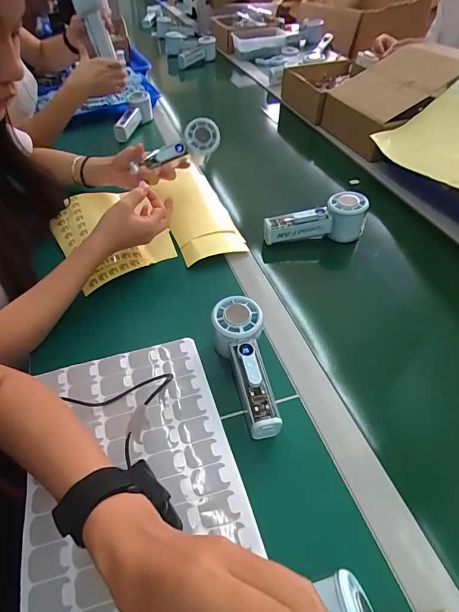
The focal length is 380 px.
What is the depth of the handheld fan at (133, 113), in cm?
90.3
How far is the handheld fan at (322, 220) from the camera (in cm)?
59.4
